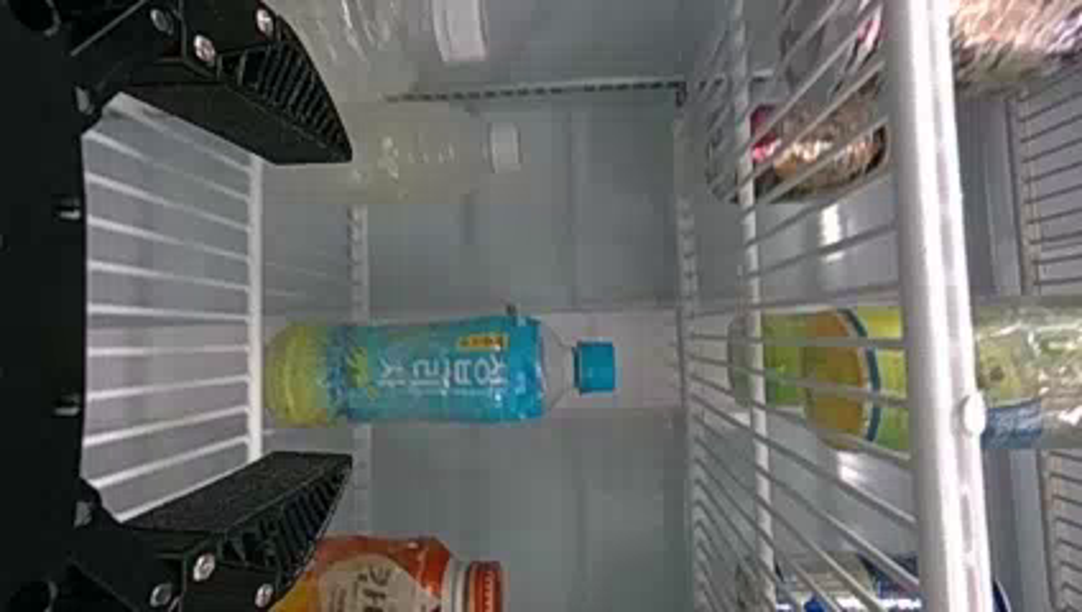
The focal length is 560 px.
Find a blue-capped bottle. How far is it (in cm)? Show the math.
Position in the image: (475, 371)
Endpoints: (265, 379), (614, 363)
Apparent span = sqrt((614 - 265)**2 + (379 - 363)**2) = 349 px
Physical span ~ 20.1 cm
Distance = focal length * physical span / apparent span = 560 * 20.1 / 349 = 32.3 cm
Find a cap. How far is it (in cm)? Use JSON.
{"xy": [595, 353], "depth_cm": 32.6}
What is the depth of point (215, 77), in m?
0.123
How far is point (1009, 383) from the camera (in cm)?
18.6
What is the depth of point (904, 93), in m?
0.143
